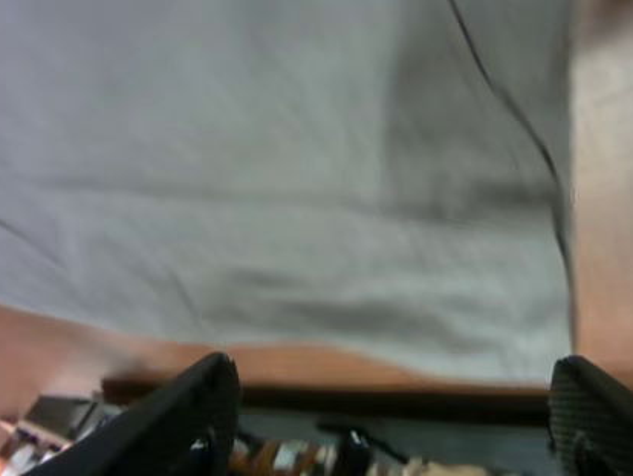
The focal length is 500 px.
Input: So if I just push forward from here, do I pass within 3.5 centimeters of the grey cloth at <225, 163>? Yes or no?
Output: no
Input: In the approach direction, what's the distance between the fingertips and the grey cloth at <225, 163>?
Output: 3.8 inches
